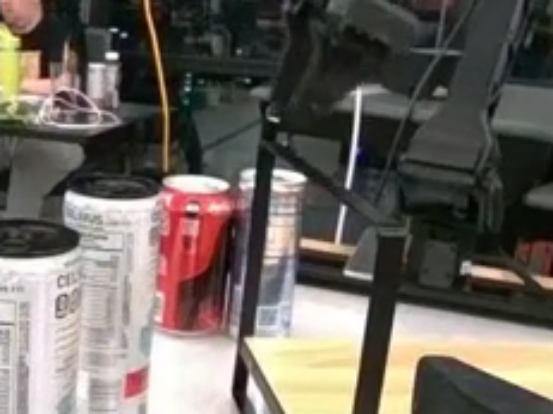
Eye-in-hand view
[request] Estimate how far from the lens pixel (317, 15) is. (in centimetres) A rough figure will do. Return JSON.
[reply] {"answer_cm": 55}
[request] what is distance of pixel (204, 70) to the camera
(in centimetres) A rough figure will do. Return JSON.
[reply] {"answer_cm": 369}
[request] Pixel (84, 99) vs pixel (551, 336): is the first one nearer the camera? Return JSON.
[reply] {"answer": false}
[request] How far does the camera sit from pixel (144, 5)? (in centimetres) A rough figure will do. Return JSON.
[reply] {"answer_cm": 339}
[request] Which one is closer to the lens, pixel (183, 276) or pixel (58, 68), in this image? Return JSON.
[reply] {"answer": "pixel (183, 276)"}
